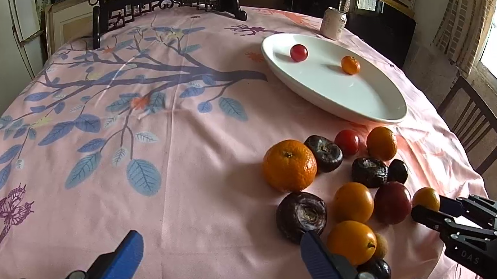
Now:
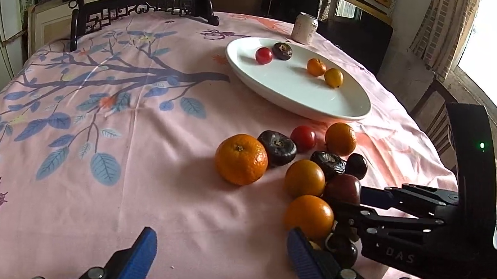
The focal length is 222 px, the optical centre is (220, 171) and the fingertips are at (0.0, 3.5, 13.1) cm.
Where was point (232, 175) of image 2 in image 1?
[282, 184]
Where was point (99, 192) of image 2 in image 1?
[138, 202]
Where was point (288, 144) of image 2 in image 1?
[334, 150]
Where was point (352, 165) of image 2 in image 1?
[394, 171]
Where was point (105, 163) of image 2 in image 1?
[143, 171]
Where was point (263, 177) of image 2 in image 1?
[312, 184]
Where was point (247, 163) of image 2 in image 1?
[298, 170]
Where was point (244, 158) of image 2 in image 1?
[295, 165]
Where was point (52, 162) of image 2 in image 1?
[82, 169]
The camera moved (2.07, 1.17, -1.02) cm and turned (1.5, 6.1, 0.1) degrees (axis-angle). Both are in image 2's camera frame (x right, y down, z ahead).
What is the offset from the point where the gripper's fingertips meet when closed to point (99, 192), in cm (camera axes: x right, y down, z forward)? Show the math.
Match in image 1: (138, 202)
Lens distortion: noticeable, but triangulation still works here
Corrected for the turn = (138, 202) rotated by (-1.5, -6.1, -0.1) degrees = (110, 210)
Disparity in y = 210 - 192 = 18 px
Pixels from centre = 210 - 171 = 39 px
Depth = (focal length · move down - pixels from centre · move ahead) / disparity = (222 · 1.17 - 39 · (-1.02)) / 18 = (259.74 - (-39.78)) / 18 = 299.52 / 18 = 16.6 cm
Right of the camera ≈ -10.1 cm
Down from the camera ≈ 1.7 cm
From the fingertips = (right, down, depth) - fingertips = (-10.1, 1.7, 16.6) - (0.0, 3.5, 13.1) = (-10.1, -1.8, 3.5) cm
Between the fingers? no
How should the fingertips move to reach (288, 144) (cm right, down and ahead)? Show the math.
Match in image 1: (334, 150)
Lens distortion: too large to triangulate
Estimated depth ≈ 21.0 cm
Right of the camera ≈ 6.6 cm
Down from the camera ≈ -2.7 cm
From the fingertips = (right, down, depth) - fingertips = (6.6, -2.7, 21.0) - (0.0, 3.5, 13.1) = (6.6, -6.2, 7.9) cm
Between the fingers? no
